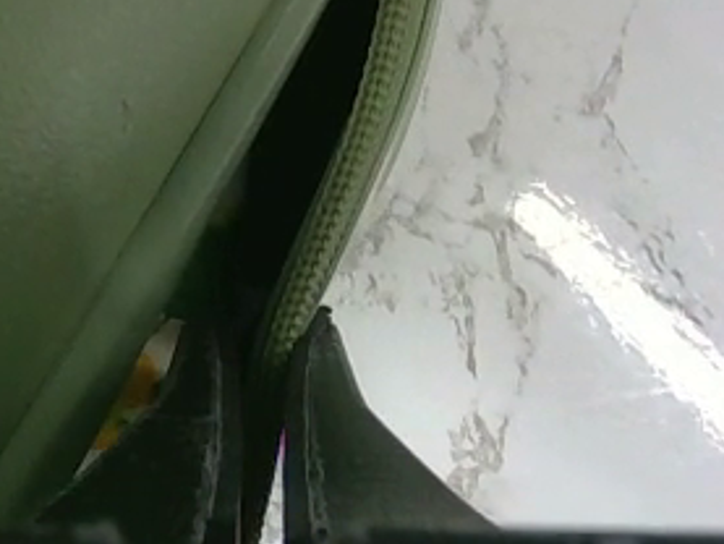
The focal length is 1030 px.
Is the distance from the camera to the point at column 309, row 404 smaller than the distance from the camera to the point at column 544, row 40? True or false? True
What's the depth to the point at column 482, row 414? 24.7 cm
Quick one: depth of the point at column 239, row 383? 12.0 cm
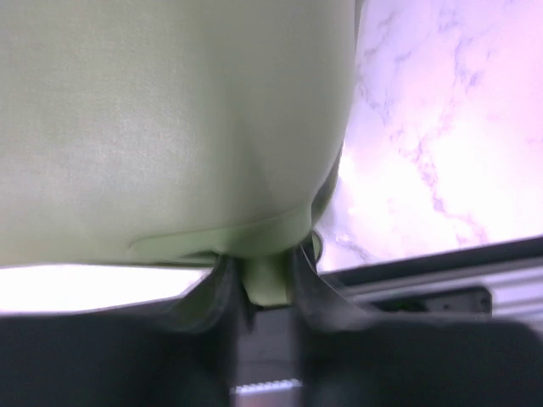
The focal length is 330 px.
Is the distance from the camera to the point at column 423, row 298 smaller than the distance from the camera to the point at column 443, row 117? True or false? False
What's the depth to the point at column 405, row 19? 27.4 cm
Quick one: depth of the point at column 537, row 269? 35.4 cm
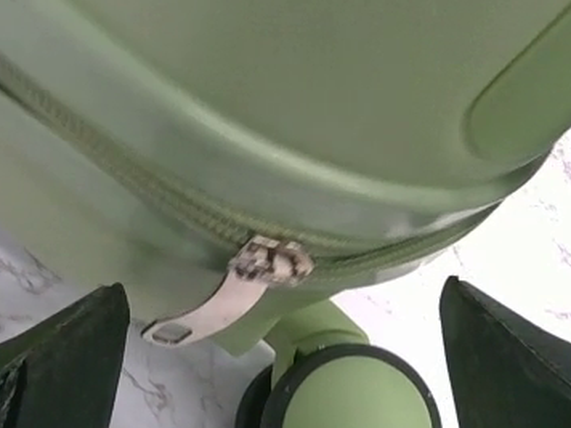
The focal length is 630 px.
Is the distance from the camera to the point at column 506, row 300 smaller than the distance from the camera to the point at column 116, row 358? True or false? False
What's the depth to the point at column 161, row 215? 12.0 cm
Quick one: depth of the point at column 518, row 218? 33.6 cm
